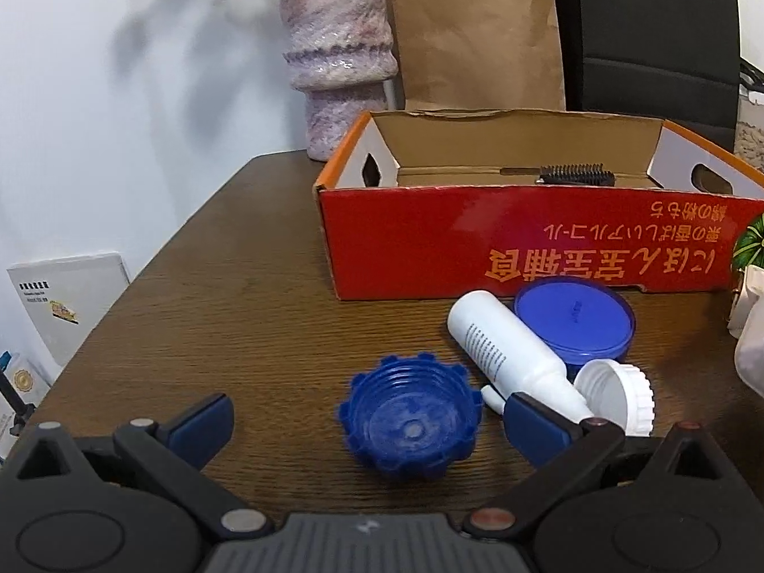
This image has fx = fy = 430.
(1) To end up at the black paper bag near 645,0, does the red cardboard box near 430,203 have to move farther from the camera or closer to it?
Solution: farther
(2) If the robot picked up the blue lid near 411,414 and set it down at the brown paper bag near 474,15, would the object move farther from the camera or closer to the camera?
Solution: farther
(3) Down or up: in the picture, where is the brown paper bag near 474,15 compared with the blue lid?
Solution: up
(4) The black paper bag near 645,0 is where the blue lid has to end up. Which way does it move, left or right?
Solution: right
